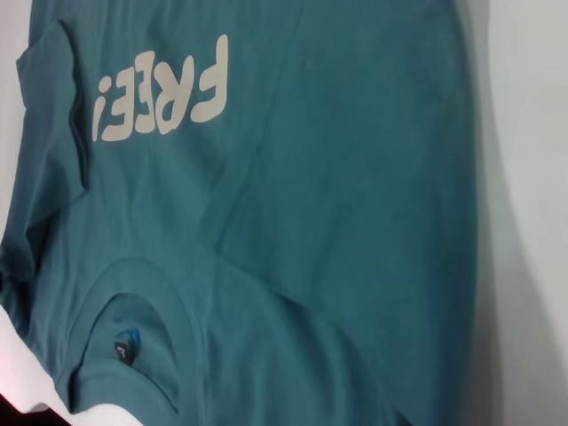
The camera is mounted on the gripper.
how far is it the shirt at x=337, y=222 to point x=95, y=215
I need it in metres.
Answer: about 0.252 m
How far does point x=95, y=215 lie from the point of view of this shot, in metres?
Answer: about 0.418 m
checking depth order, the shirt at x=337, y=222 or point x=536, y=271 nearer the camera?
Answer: point x=536, y=271
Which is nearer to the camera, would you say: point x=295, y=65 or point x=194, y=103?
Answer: point x=295, y=65
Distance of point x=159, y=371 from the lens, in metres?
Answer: about 0.332 m
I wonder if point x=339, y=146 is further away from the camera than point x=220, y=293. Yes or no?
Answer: no
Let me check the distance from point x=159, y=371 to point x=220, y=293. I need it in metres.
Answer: about 0.081 m
